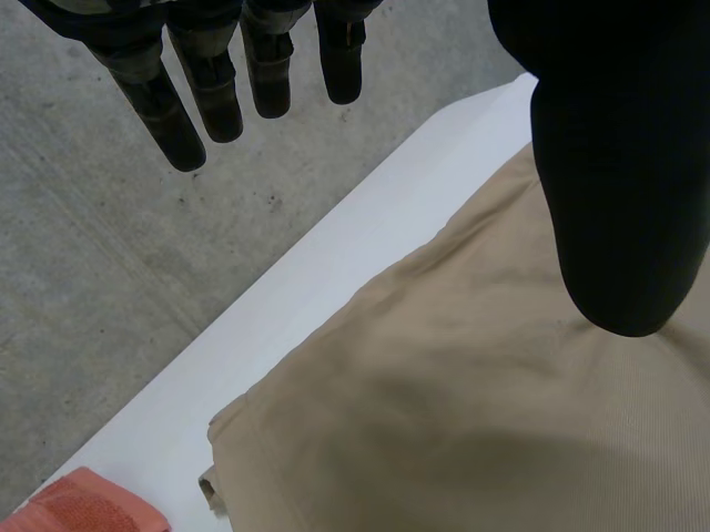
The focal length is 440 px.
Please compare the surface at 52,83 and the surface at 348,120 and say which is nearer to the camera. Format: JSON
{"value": "surface at 52,83"}
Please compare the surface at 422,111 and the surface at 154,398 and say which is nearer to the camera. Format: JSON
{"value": "surface at 154,398"}
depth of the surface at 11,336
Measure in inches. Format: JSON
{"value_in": 18.2}
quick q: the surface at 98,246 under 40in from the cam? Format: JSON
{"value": true}
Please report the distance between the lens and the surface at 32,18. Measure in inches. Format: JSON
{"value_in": 18.4}
